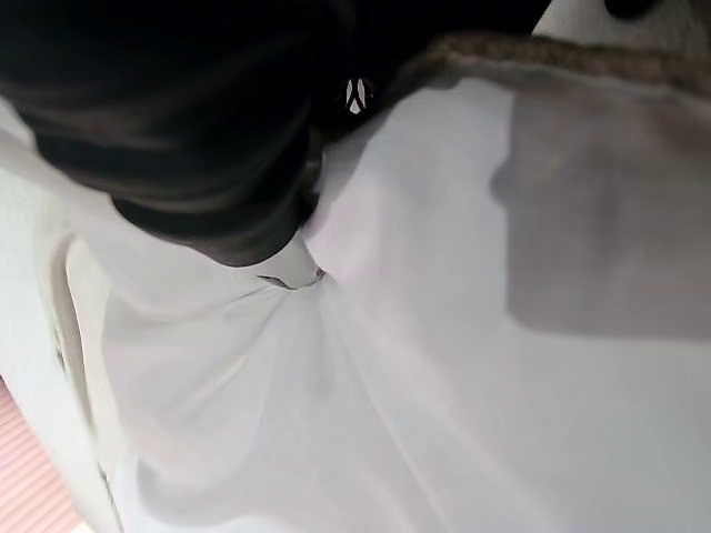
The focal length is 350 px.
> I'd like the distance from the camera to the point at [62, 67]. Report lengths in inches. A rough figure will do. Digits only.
3
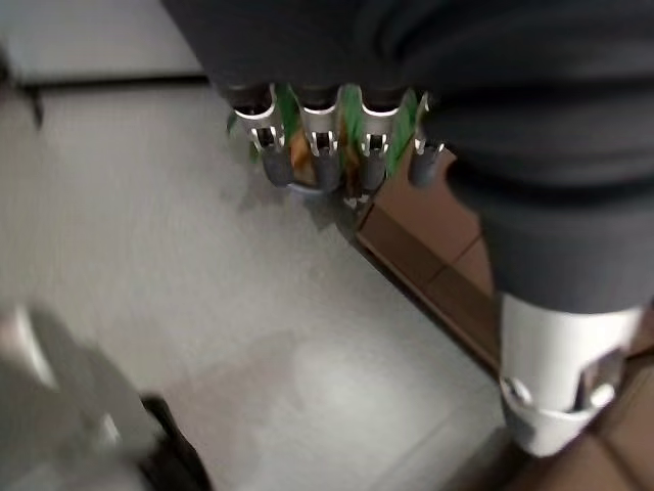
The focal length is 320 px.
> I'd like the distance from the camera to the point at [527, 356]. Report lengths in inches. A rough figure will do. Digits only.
3
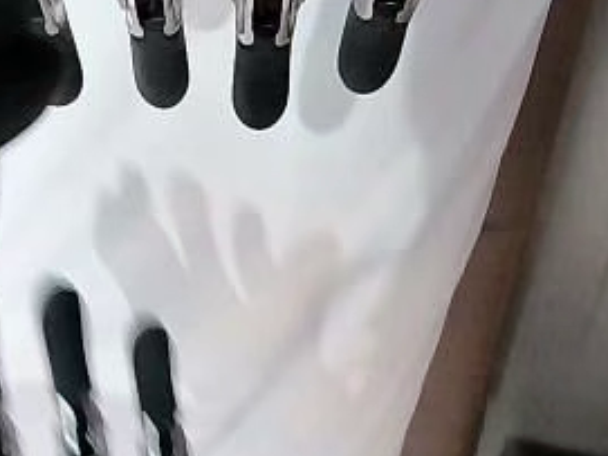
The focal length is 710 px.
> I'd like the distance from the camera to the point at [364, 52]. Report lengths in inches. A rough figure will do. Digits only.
7
